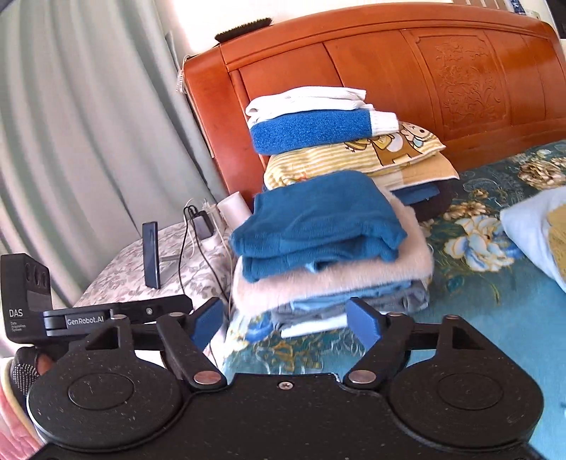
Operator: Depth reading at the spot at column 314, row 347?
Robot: Around 39.2 cm
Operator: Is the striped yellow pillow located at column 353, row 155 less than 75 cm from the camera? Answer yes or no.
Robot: Yes
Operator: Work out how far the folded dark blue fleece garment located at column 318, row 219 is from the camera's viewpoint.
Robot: Around 34.5 cm
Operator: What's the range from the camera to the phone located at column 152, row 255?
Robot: Around 56.2 cm
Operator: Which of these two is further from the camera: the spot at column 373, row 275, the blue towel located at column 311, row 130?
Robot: The blue towel located at column 311, row 130
